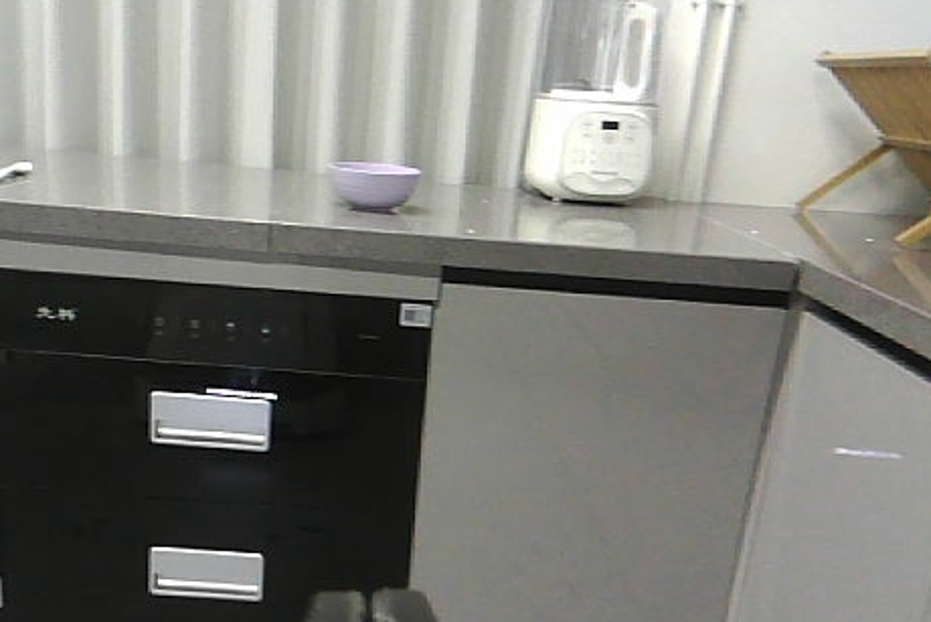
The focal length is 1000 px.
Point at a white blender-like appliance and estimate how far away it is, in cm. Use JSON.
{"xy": [600, 92], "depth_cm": 170.3}
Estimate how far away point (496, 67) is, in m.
1.860
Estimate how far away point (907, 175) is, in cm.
188.6
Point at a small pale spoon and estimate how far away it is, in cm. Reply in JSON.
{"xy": [5, 173], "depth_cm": 145.3}
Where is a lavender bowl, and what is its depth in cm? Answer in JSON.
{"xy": [373, 185], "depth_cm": 139.4}
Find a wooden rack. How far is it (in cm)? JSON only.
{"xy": [919, 142], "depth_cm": 162.6}
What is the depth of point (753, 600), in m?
1.394
